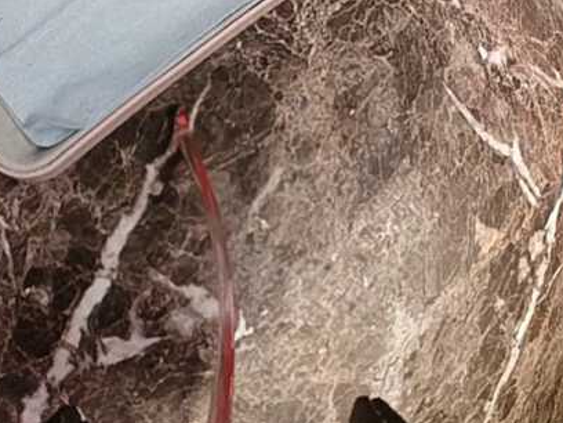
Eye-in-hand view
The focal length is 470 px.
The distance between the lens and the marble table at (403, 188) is 7 inches.
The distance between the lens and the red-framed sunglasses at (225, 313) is 6 inches.
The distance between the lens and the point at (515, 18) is 8 inches.
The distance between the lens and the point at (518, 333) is 8 inches.
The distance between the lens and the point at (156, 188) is 6 inches.
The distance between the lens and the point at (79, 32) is 5 inches.
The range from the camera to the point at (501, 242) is 7 inches.
